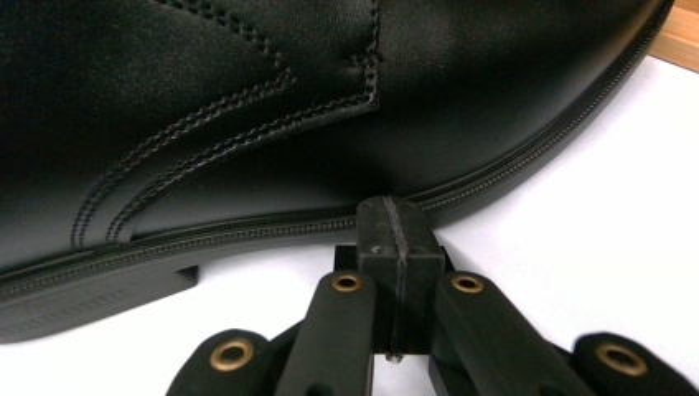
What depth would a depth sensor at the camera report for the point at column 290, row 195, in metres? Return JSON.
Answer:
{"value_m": 0.098}
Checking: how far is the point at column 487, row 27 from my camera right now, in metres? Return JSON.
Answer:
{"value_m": 0.109}
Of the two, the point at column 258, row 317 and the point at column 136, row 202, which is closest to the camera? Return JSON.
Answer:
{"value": "point at column 136, row 202"}
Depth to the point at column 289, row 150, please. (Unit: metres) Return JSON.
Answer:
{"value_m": 0.109}
